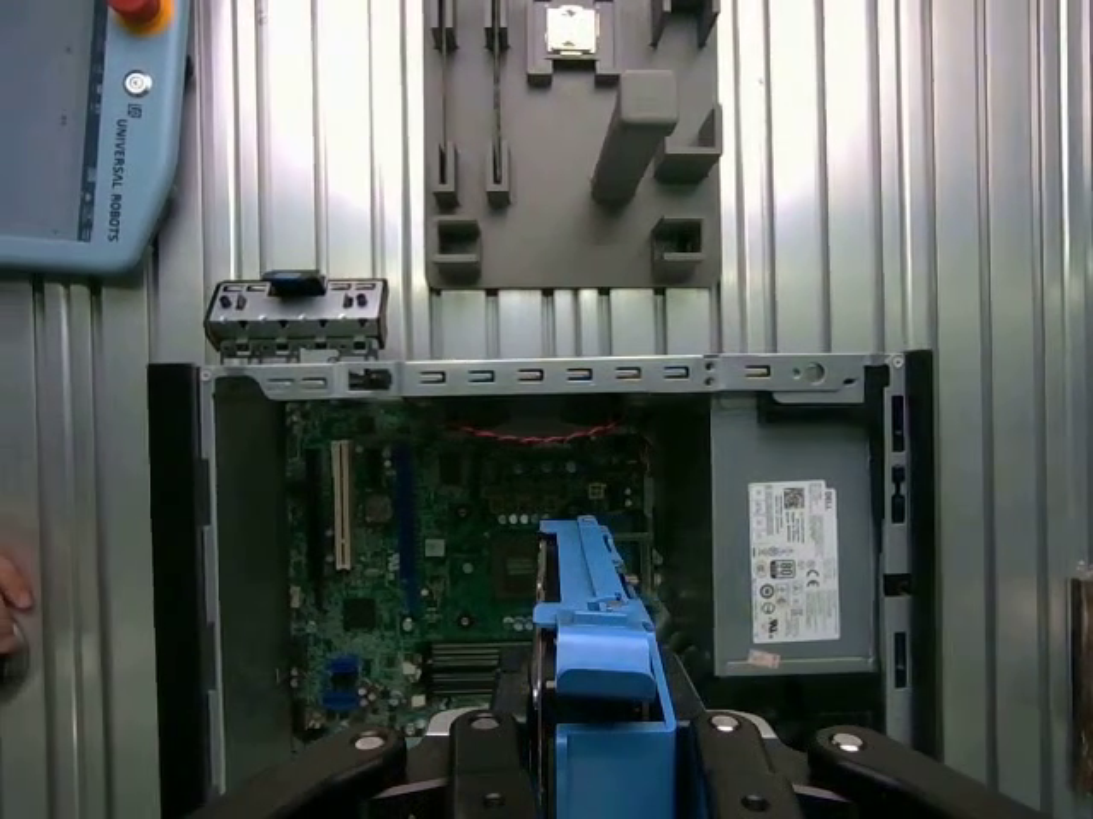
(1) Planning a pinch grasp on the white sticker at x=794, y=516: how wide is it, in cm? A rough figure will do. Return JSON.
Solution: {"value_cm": 4}
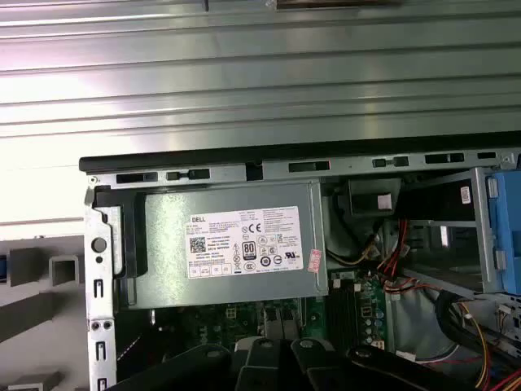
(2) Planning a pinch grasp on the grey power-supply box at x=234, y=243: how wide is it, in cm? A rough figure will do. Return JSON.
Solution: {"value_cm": 8}
